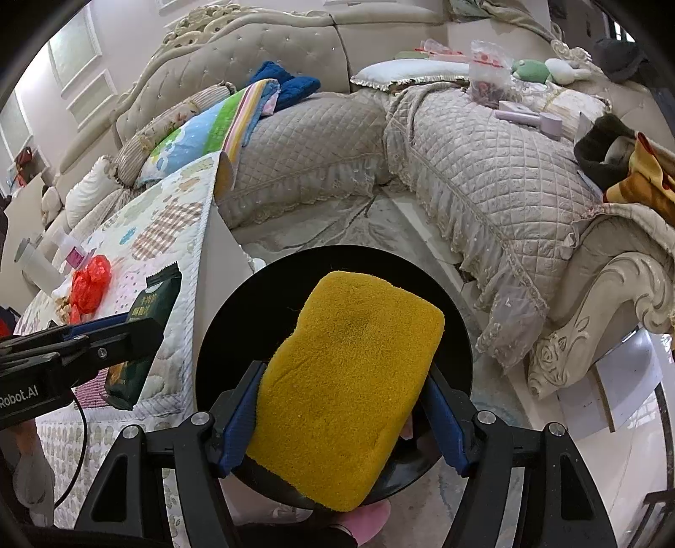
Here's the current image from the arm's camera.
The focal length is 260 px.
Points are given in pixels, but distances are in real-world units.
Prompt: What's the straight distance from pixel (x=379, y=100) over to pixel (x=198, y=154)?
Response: They're about 80.0 cm apart.

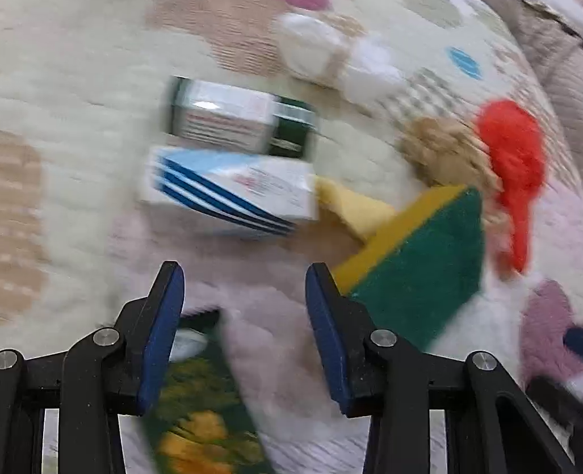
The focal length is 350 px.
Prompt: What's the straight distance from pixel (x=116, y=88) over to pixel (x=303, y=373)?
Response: They're about 18.3 cm apart.

